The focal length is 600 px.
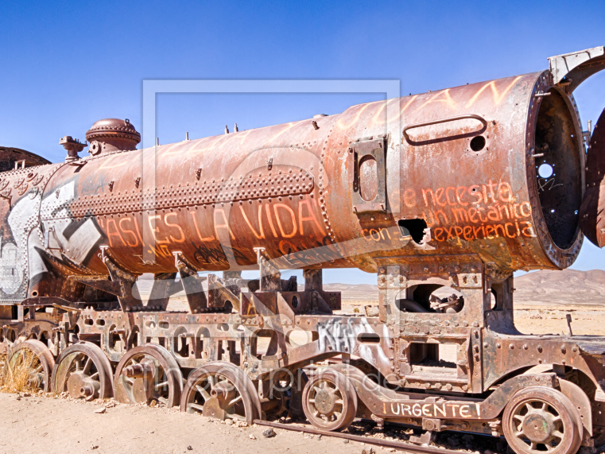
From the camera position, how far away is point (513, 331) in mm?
6531

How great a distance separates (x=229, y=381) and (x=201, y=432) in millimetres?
723

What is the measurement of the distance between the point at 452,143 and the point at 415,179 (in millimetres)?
481

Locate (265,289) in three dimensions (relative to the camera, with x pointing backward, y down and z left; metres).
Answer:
(-7.20, 0.76, 0.46)

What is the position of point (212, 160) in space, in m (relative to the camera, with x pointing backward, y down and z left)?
(-7.50, -0.84, 1.14)

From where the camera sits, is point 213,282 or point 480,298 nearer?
point 480,298

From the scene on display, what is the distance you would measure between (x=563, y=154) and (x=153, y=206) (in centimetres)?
490

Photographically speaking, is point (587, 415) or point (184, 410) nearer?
point (587, 415)

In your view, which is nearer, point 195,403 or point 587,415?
point 587,415

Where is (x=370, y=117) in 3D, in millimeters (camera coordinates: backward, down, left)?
(-6418, -1161, -708)

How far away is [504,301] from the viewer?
6.69 meters

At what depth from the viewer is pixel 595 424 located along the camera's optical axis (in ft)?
19.8

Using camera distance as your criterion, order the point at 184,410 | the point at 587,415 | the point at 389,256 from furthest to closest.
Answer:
the point at 184,410, the point at 389,256, the point at 587,415

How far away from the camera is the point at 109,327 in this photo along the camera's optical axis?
860cm

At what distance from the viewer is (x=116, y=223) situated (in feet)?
27.0

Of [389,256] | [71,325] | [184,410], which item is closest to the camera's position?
[389,256]

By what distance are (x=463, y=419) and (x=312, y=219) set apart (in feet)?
8.31

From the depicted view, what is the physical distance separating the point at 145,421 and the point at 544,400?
14.9 ft

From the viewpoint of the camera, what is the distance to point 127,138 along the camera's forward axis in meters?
10.2

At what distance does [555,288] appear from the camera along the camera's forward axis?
6842 cm

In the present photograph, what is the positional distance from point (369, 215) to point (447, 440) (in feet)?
8.86

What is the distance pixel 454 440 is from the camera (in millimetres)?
6644

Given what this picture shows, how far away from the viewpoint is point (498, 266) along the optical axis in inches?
238
